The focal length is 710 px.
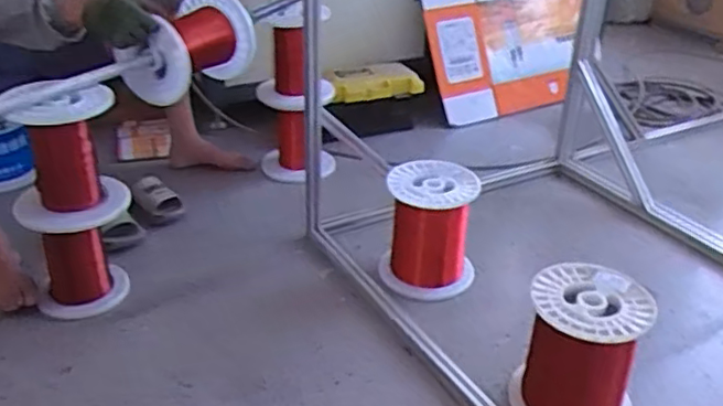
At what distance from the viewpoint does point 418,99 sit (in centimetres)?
226.3

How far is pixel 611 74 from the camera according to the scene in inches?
98.25

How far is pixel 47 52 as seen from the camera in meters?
1.522

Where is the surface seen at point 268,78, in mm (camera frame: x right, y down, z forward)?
(-268, -357, 2028)

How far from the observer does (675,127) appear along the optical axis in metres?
2.291

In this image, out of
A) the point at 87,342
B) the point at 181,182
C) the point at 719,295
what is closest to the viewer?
the point at 87,342

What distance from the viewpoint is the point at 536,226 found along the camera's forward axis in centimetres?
179.9

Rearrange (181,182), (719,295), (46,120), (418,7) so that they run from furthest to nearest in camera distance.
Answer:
(418,7) → (181,182) → (719,295) → (46,120)

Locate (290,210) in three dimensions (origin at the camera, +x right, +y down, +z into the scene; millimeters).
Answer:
(-178, 18, 1763)

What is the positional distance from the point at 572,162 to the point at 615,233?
0.354 metres

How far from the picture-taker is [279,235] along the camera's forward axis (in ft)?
5.499

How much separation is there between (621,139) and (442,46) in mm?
633

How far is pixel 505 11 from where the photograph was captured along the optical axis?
2.360 meters

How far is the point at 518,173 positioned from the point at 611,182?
251 mm

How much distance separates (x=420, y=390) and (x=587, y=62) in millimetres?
1044

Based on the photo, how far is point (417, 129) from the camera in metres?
2.289

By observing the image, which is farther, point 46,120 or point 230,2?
point 230,2

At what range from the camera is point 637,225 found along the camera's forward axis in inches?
70.17

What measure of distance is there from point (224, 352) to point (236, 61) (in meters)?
0.684

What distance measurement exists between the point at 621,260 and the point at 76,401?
3.917 ft

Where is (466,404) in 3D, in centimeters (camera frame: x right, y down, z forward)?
(18.1, 34.7, 122.3)

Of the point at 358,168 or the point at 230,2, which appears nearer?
the point at 230,2

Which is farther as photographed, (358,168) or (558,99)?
(558,99)
